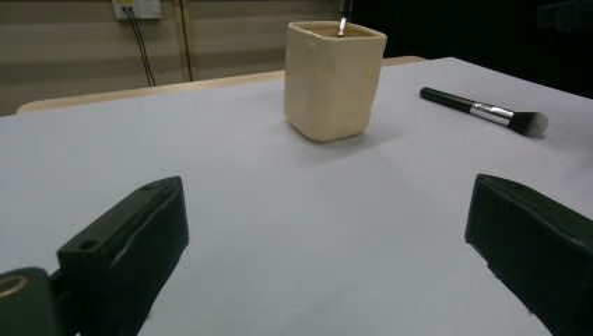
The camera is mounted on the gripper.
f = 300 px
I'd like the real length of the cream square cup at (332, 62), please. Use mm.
Somewhere around 136 millimeters.
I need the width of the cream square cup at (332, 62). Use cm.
About 9.5 centimeters across.
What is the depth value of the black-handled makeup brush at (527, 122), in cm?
Approximately 37.4 centimeters.
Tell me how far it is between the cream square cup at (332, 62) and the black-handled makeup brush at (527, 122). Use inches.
10.9 inches
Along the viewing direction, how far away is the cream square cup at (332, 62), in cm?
Roughly 27.4 centimeters.
